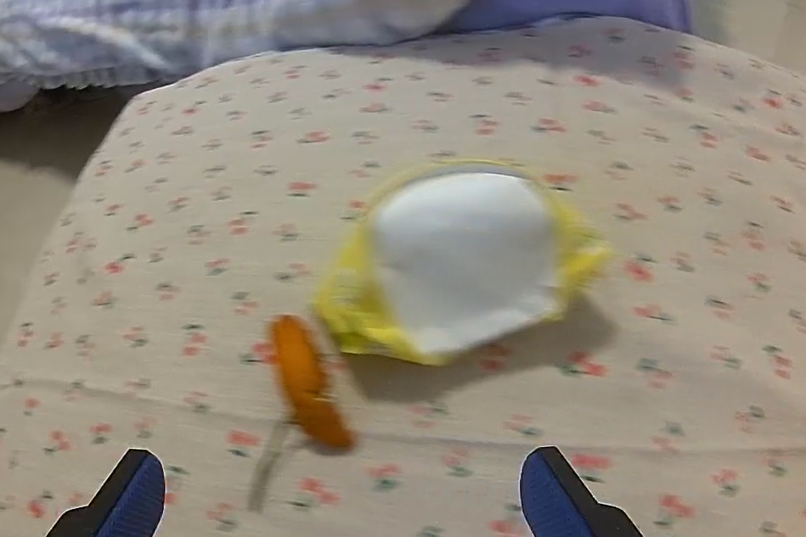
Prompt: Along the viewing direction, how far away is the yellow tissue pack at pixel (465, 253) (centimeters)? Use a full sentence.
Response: The distance from the camera to the yellow tissue pack at pixel (465, 253) is 19.7 cm.

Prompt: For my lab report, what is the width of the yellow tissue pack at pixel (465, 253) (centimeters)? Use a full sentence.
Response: A grasp on the yellow tissue pack at pixel (465, 253) requires a jaw opening of about 7.6 cm.

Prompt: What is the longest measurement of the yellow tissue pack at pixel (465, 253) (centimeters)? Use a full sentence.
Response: Taking its longest dimension, the yellow tissue pack at pixel (465, 253) measures about 11.3 cm.

